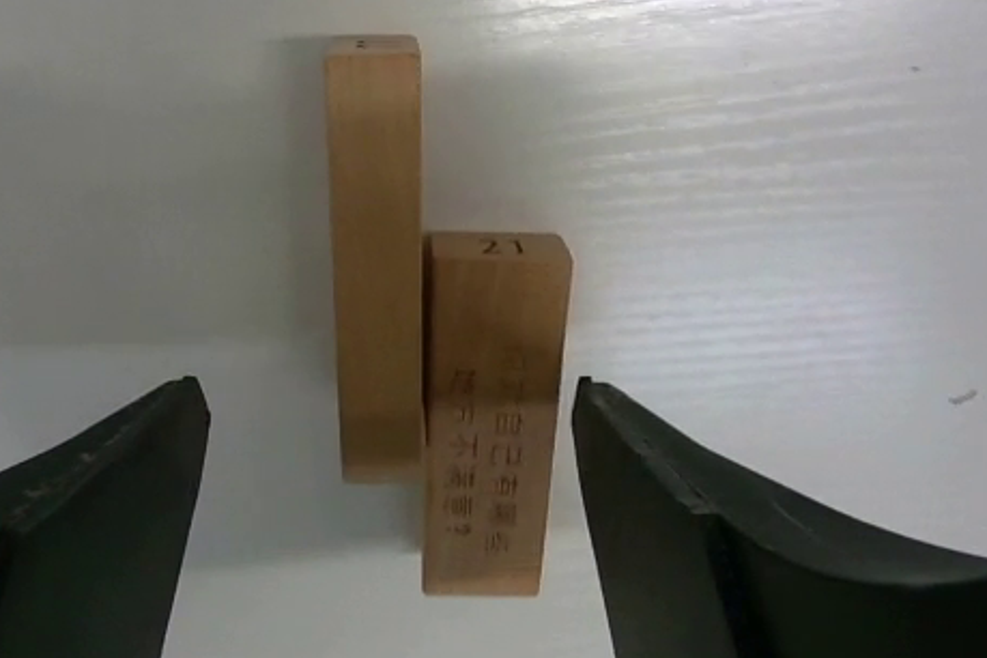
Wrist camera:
How far does the light tan block seen at (497, 284) sit to either side of the jaws? No need to be exact.
20 mm to the right
What depth would a depth sensor at the camera report for the light tan block seen at (497, 284)? No need to be exact.
148 mm
